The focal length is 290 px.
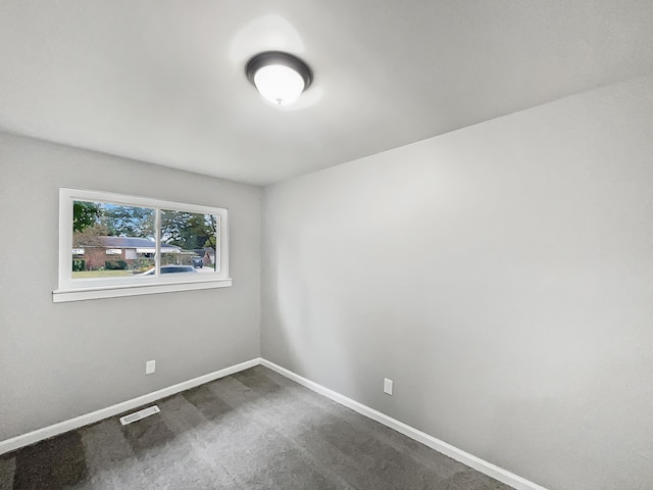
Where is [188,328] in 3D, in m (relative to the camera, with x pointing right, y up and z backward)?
(-1.46, -0.88, -3.05)

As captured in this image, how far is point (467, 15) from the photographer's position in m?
1.06

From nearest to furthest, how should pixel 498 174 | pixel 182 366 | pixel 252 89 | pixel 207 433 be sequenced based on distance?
pixel 252 89
pixel 498 174
pixel 207 433
pixel 182 366

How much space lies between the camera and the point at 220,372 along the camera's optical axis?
10.8 feet

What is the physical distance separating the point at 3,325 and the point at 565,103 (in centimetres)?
392

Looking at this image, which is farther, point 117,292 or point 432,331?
point 117,292

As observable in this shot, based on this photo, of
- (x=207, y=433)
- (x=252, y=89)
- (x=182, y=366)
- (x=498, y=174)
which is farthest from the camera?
(x=182, y=366)

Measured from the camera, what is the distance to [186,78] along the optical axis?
1.45m

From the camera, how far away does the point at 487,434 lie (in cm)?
189

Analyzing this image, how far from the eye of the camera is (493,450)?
1863 millimetres

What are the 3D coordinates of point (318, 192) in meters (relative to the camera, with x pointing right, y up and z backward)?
(-0.08, 0.55, -3.03)

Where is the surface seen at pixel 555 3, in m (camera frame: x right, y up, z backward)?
(0.79, 0.84, -1.00)

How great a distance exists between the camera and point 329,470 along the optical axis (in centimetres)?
193

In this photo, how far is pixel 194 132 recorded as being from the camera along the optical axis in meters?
2.09

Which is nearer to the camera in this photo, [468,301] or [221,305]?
[468,301]

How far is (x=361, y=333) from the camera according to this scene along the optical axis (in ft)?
8.63

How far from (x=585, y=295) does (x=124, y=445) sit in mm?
3178

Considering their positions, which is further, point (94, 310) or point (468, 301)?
point (94, 310)

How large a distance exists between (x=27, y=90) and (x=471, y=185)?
8.78 ft

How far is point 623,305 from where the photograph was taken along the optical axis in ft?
4.84

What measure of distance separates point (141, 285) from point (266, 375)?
168 centimetres

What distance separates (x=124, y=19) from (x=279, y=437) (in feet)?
8.67

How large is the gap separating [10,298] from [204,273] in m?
1.52
